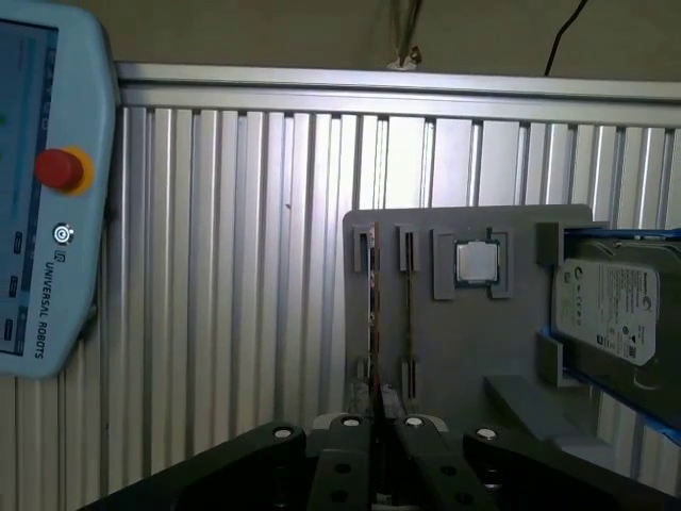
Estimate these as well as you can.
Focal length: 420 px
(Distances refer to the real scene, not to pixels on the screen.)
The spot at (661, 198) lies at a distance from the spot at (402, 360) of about 25 cm.
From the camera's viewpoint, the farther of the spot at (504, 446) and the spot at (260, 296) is the spot at (260, 296).
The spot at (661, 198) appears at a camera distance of 34 cm.
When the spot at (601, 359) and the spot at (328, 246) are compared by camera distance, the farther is the spot at (328, 246).
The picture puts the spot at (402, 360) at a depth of 35 cm.
